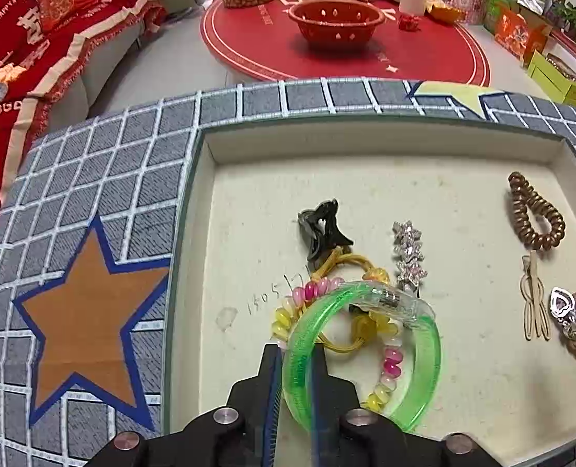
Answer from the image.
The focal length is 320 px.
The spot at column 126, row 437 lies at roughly 6.1 cm from the camera.
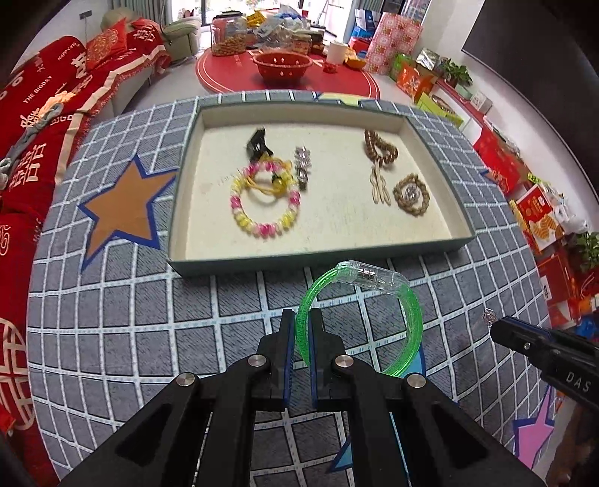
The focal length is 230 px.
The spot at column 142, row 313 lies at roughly 15.3 cm from the camera.
